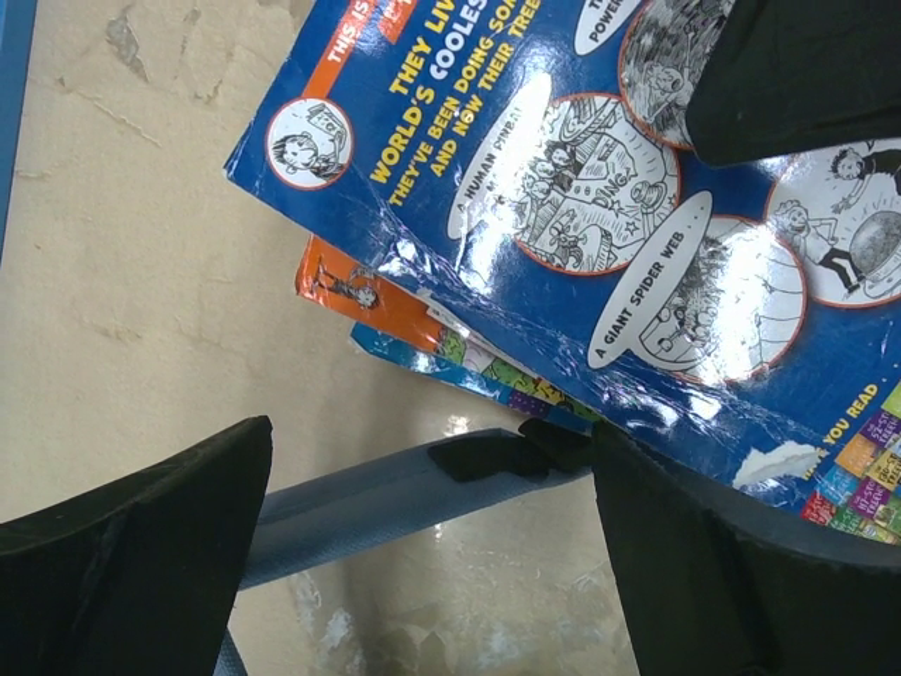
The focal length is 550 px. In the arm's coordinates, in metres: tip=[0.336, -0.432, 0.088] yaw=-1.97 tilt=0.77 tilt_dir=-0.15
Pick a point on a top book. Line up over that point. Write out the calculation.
Top book: at (493, 154)
Spot straight below the gripper: (477, 388)
Offset right in the image ~ 0.019 m
Offset up in the image ~ 0.072 m
Image right, in the arm's axes = (cos(yaw), sin(yaw)) = (cos(-1.97), sin(-1.97)) = (-0.389, -0.921)
Image up, in the arm's axes = (-sin(yaw), cos(yaw)) = (0.921, -0.389)
Move = offset right * image right + offset up * image up = 0.019 * (-0.389, -0.921) + 0.072 * (0.921, -0.389) = (0.059, -0.046) m
Target = tip + move = (0.336, -0.432) + (0.059, -0.046) = (0.395, -0.478) m
Length of the move = sqrt(0.059**2 + (-0.046)**2) = 0.075 m
Already lined up (within 0.02 m)? 0.075 >= 0.02, so no
